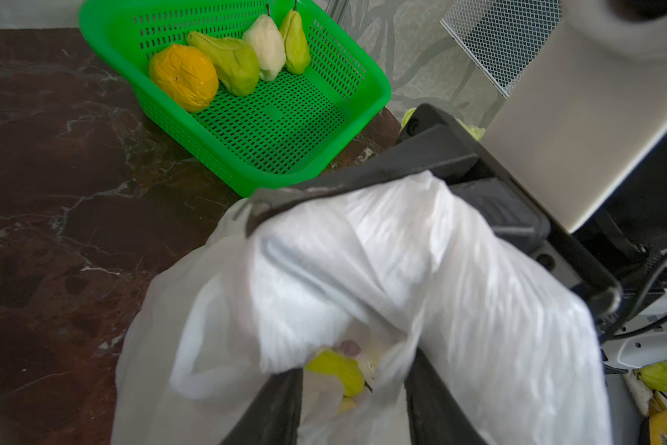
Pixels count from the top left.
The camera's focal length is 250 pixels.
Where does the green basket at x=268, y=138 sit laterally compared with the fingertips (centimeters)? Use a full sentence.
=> To line the gripper up with the green basket, it needs to move 13.4 cm left.
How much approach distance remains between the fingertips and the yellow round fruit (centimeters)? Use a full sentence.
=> Projected onto the approach axis, the distance from the fingertips to the yellow round fruit comes to 27.6 cm.
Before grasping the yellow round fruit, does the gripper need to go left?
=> Yes.
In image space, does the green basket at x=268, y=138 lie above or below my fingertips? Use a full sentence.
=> The green basket at x=268, y=138 appears above the fingertips in the image.
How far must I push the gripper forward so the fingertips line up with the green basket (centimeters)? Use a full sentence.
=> Ignoring sideways offset, the green basket is ahead of the fingertips along the tool axis by 34.0 cm.
